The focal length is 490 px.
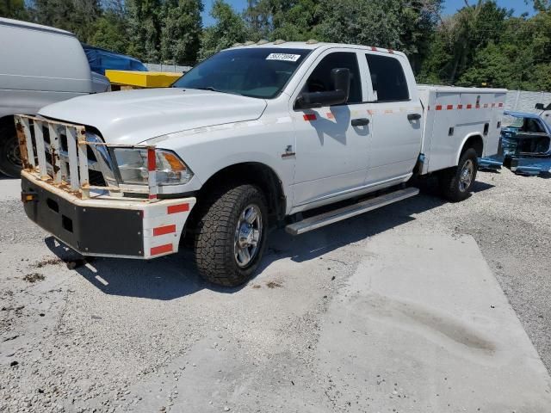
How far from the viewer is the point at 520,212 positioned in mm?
7402

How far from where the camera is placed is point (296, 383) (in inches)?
118

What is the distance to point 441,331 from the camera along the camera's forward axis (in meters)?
3.73

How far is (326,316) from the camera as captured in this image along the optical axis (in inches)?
151

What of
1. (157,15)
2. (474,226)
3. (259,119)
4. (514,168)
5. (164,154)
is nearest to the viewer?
(164,154)

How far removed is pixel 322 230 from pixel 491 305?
7.09ft

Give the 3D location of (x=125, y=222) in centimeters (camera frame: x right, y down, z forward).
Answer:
(-102, 11, 330)

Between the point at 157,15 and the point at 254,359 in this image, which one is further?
the point at 157,15

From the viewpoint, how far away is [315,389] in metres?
2.95

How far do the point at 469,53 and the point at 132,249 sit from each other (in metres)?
41.8

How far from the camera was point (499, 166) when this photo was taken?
10.3m

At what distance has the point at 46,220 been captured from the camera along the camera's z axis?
3783mm

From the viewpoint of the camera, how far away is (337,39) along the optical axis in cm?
3042

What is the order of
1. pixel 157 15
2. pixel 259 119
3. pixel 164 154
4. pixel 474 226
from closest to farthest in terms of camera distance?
pixel 164 154
pixel 259 119
pixel 474 226
pixel 157 15

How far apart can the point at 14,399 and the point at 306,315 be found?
2.03m

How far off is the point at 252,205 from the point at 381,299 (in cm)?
137

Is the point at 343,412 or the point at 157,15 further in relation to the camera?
the point at 157,15

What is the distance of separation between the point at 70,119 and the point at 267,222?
1791 mm

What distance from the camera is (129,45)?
3972cm

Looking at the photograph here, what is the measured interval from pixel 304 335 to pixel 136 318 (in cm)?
123

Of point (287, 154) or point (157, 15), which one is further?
point (157, 15)

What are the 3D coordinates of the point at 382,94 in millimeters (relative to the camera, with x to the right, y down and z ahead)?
(1183, -1240, 5395)

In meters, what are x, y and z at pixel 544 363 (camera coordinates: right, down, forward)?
(1.89, 1.10, 3.43)
